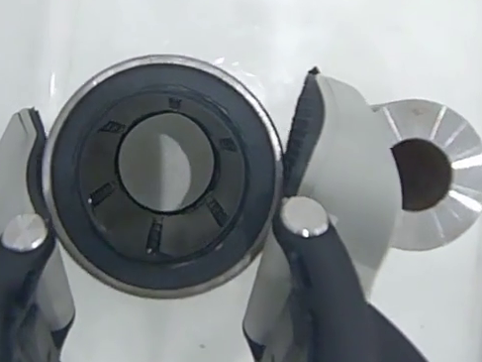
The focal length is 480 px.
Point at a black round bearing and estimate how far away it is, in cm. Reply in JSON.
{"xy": [144, 246], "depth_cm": 10.2}
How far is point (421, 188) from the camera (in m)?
0.117
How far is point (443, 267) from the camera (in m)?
0.161
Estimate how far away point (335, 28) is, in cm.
16.7
